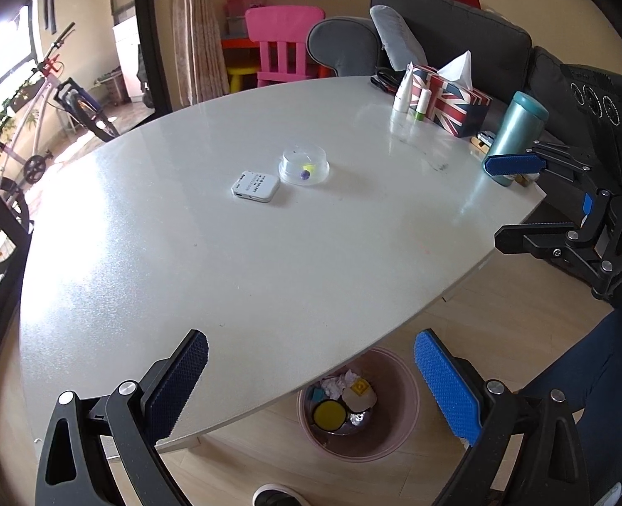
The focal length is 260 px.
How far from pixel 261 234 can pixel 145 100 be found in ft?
6.567

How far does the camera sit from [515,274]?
0.778m

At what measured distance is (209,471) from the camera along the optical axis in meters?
0.406

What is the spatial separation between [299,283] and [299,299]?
1.5 cm

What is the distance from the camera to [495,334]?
2.095 ft

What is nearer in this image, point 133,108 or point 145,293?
point 145,293

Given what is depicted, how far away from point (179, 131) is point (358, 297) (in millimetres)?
395

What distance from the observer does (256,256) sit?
227 millimetres

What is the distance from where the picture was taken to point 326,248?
0.772ft

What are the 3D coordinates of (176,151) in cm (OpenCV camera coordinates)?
(-20.2, -15.5, 32.6)

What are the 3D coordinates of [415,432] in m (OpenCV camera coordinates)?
(0.265, 0.447, 0.487)

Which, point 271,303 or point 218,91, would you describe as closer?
point 271,303

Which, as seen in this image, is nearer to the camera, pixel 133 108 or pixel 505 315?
pixel 505 315

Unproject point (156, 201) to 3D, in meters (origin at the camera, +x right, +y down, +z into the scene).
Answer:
(-0.186, -0.064, 0.265)

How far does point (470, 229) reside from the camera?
262 mm

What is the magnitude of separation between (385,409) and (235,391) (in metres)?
0.439

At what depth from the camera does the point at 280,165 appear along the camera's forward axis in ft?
0.948

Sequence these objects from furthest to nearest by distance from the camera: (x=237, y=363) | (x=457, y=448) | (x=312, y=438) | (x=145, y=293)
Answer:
(x=457, y=448) → (x=312, y=438) → (x=145, y=293) → (x=237, y=363)

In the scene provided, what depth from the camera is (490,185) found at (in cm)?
32.2

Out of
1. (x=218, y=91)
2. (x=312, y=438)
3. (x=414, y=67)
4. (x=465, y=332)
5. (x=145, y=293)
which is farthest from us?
(x=218, y=91)

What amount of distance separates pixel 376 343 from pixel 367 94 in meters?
0.515

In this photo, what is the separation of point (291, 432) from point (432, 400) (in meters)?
0.369

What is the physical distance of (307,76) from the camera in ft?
3.234
